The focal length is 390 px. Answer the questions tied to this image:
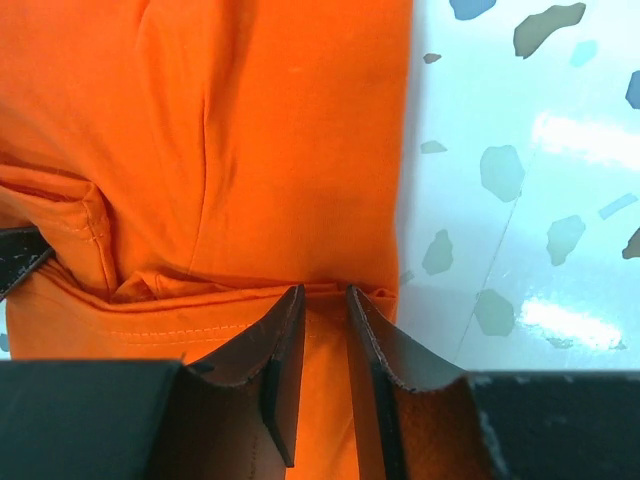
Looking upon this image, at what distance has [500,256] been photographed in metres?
0.134

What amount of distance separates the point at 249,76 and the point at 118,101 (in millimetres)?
61

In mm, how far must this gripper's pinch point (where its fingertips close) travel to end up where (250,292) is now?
31

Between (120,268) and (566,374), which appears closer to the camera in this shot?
(566,374)

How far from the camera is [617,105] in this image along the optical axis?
0.111m

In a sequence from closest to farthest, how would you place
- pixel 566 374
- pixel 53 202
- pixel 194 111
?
pixel 566 374 < pixel 194 111 < pixel 53 202

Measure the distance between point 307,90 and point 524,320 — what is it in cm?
11.0

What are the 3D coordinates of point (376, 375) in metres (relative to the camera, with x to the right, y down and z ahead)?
(0.008, 0.022, 0.067)

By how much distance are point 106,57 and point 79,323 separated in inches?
5.02

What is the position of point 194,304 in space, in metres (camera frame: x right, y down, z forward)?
(-0.056, 0.025, 0.166)

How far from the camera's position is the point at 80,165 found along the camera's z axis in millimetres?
170

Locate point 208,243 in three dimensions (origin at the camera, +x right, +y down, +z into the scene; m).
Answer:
(-0.048, -0.001, 0.159)

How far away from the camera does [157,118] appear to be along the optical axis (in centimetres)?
15.1

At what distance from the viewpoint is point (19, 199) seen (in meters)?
0.175

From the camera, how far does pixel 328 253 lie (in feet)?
0.479

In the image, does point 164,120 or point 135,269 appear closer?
point 164,120

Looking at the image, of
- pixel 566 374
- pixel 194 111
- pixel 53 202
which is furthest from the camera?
pixel 53 202

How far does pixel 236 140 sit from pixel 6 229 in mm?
127

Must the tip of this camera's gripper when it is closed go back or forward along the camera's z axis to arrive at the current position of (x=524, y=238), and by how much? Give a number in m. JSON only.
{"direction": "back", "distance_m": 0.019}

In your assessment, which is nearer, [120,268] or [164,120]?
[164,120]

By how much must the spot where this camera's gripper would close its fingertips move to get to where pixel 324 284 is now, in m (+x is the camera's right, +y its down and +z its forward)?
(0.000, -0.003, 0.001)

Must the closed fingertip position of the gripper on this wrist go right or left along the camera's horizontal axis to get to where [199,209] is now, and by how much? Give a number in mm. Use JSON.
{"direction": "left", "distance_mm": 50}

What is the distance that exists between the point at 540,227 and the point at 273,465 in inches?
4.22

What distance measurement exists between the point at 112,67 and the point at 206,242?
0.259 feet

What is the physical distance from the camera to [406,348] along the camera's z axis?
8.4 cm

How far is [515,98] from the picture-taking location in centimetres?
11.9

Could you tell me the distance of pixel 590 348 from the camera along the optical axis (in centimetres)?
13.3
